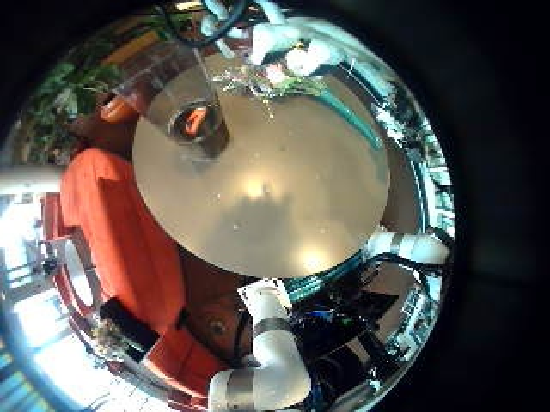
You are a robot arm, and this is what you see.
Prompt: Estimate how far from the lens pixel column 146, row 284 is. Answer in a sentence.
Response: Pixel column 146, row 284 has a depth from the camera of 655 mm.

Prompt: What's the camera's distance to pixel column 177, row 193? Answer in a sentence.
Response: The photo places pixel column 177, row 193 at a depth of 315 mm.

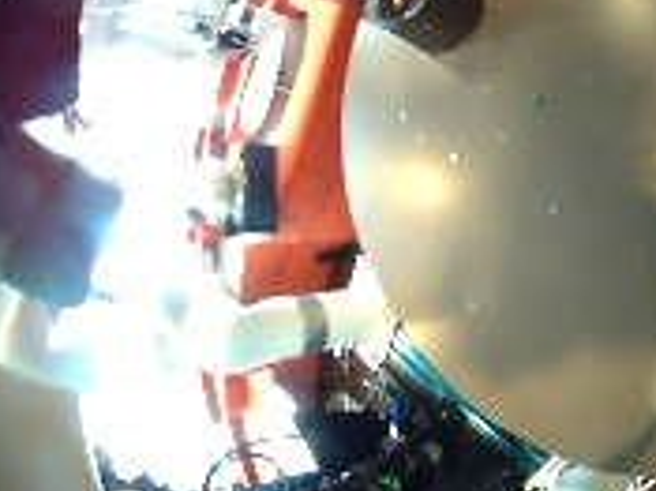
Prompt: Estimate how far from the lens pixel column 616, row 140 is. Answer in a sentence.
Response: Pixel column 616, row 140 has a depth from the camera of 141 mm.

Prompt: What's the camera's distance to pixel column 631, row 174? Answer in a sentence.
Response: The photo places pixel column 631, row 174 at a depth of 135 mm.

